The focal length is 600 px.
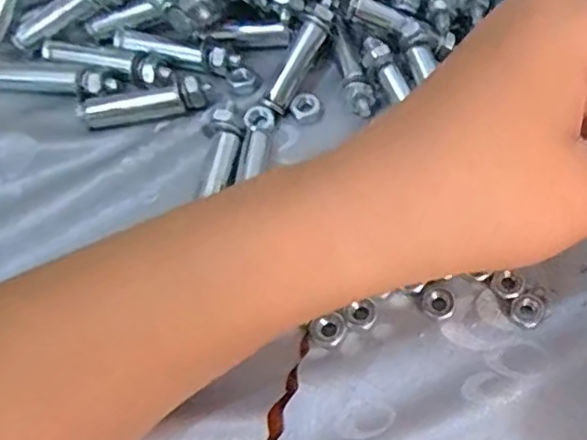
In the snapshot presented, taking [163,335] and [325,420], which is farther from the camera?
[325,420]

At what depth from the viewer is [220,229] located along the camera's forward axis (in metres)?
0.172

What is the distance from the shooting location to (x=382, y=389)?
0.729 ft

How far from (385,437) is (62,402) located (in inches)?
4.05

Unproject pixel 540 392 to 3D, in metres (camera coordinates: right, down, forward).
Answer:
(0.093, 0.066, 0.209)

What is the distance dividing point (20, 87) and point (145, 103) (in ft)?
0.188

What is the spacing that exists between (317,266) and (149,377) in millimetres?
62

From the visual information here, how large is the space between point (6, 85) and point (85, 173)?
0.058m

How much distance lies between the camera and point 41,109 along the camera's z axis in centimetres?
30.1

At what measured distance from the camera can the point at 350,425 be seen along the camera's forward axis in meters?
0.219

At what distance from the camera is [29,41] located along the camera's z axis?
12.29 inches

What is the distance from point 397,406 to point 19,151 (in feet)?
0.616

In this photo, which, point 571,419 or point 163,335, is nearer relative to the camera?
point 163,335

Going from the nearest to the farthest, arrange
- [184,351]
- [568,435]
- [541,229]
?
[541,229], [184,351], [568,435]

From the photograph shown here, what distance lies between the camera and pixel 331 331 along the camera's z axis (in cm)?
23.4

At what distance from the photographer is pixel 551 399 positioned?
0.679 feet

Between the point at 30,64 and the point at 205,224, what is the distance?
0.172 m

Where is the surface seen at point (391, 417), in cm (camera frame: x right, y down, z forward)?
(3.7, 7.4, 21.7)

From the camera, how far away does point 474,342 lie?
0.224 meters

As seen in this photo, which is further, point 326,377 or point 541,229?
point 326,377

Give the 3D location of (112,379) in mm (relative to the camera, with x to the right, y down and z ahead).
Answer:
(-49, 46, 187)

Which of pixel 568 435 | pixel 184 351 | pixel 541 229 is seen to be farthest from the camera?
pixel 568 435

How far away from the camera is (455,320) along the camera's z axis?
0.750ft
